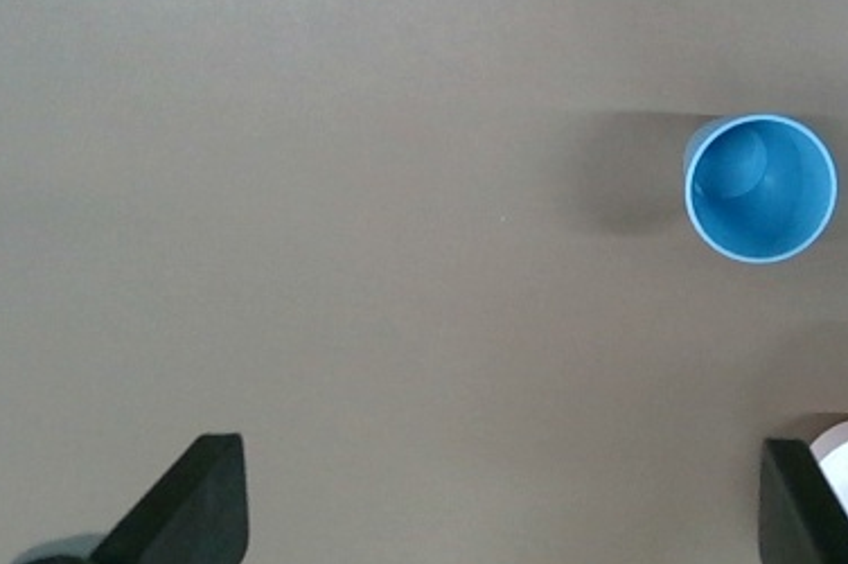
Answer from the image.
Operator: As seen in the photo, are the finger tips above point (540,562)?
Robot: yes
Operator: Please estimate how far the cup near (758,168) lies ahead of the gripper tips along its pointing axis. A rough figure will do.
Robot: 41 cm
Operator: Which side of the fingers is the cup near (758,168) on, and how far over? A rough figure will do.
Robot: 14 cm to the right
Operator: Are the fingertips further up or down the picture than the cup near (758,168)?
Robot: down
